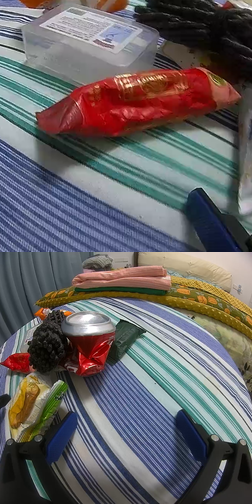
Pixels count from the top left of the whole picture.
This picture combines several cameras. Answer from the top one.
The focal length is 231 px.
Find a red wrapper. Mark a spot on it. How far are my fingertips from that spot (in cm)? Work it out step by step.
Where the fingertips would meet: pixel (93, 189), depth: about 13.1 cm
Red wrapper: pixel (139, 104), depth: about 12.6 cm
Ahead = object depth - fingertip depth = 12.6 - 13.1 = -0.5 cm
Right of the fingertips: about 2.6 cm
Down from the fingertips: about -4.9 cm
Straight-line distance = sqrt(ahead^2 + right^2 + down^2) = sqrt((-0.5)^2 + 2.6^2 + (-4.9)^2) = 5.6 cm
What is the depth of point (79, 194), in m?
0.117
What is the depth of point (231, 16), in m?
0.116
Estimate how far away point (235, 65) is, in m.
0.129
